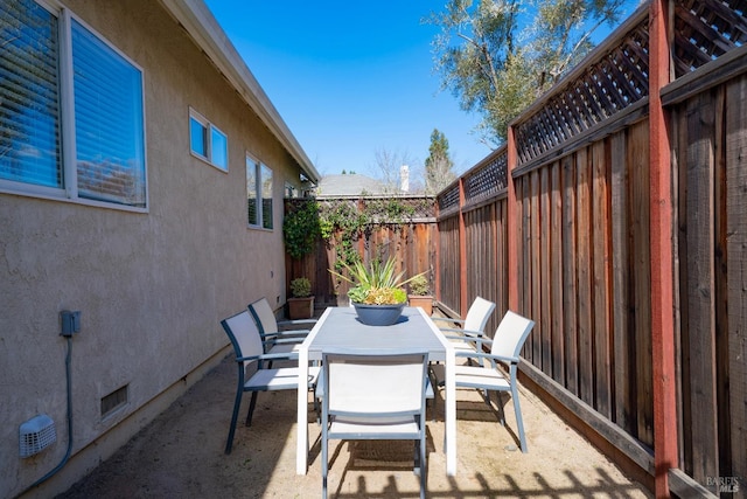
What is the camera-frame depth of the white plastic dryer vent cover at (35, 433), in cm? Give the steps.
Edges: (37, 415), (37, 453)
Actual span across the view: about 20.0 cm
Apparent span = 453 - 415 = 38 px
Focal length: about 360 px
Depth = focal length * actual span / apparent span = 360 * 20.0 / 38 = 189.5 cm
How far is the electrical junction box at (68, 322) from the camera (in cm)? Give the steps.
Edges: (70, 310), (70, 337)
Actual span across the view: about 16.0 cm
Apparent span = 337 - 310 = 27 px
Depth = focal length * actual span / apparent span = 360 * 16.0 / 27 = 213.3 cm
